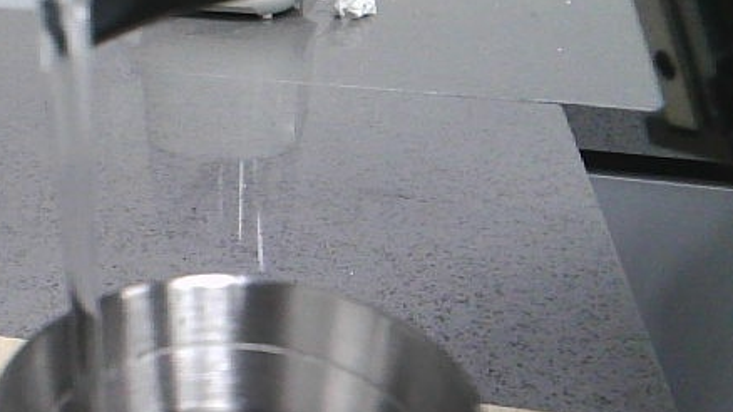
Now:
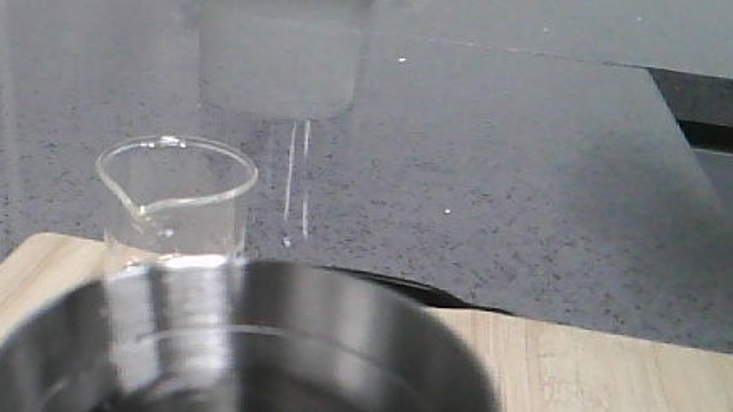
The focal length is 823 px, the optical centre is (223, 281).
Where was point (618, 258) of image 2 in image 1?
[507, 314]
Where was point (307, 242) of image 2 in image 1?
hidden
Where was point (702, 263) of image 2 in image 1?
[587, 314]
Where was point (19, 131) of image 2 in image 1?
out of view
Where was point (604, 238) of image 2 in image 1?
[497, 293]
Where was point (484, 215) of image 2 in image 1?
[385, 275]
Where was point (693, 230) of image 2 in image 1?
[583, 278]
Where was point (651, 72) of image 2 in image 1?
[565, 108]
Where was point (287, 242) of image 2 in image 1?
hidden
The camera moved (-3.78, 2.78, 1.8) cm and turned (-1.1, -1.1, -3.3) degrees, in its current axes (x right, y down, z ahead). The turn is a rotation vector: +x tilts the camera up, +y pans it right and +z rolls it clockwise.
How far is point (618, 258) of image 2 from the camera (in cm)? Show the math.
In image 1: (507, 314)
Lens distortion: small
With the camera's turn undone = (507, 314) rotated by (1.1, 1.1, 3.3) degrees = (523, 315)
Shift in x = 523 − 618 = -95 px
Pixels from centre = 523 − 223 = 300 px
Depth = (focal length × move right − pixels from centre × move ahead) / shift = (823 × (-3.78) − 300 × 1.8) / (-95) = (-3110.94 − 540) / (-95) = -3650.94 / (-95) = 38.4 cm
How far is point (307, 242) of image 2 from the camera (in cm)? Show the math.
In image 1: hidden, so can't triangulate
Estimated depth ≈ 38.5 cm
